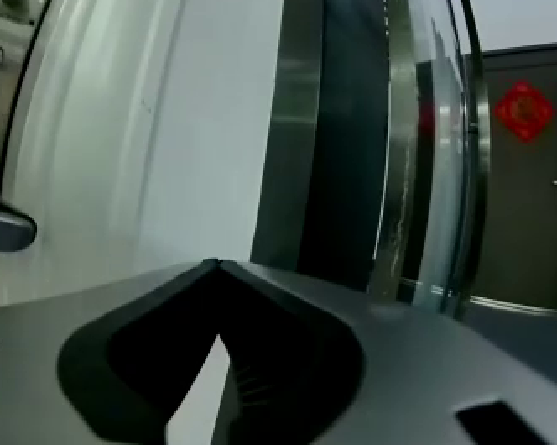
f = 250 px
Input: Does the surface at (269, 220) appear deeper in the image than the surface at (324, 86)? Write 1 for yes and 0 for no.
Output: 1
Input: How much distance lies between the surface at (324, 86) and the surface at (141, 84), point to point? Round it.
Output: Roughly 22 centimetres.
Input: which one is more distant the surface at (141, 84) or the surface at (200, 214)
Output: The surface at (200, 214).
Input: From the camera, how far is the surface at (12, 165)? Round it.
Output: Roughly 15 centimetres.
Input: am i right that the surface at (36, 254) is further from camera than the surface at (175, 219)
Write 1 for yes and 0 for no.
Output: 0
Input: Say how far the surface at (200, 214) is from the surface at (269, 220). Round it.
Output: Roughly 10 centimetres.
